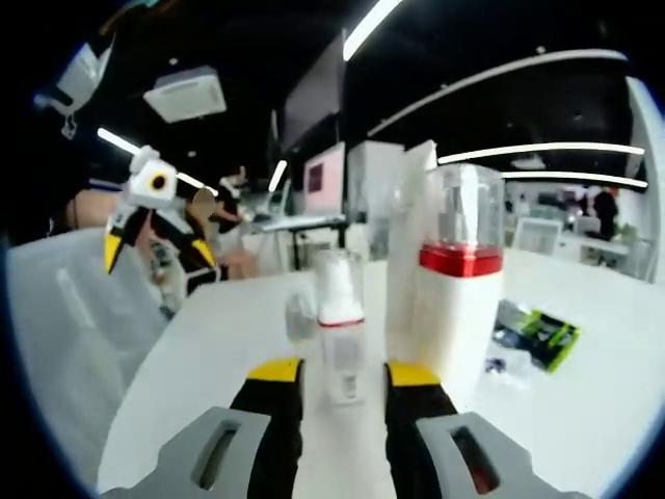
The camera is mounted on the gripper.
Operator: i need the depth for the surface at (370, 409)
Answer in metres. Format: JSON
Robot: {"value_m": 0.145}
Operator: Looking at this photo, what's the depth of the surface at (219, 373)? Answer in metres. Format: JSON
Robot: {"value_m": 0.178}
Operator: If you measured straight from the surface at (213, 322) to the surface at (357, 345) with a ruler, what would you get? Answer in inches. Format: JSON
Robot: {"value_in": 10.3}
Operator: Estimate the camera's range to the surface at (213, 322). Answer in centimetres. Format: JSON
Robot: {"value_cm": 28.5}
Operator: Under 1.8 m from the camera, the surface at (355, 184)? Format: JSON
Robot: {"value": false}
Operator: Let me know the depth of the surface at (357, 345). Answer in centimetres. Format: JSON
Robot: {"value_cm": 13.5}
